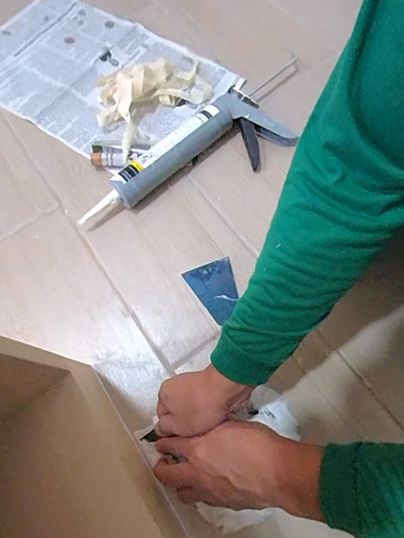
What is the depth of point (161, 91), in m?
0.609
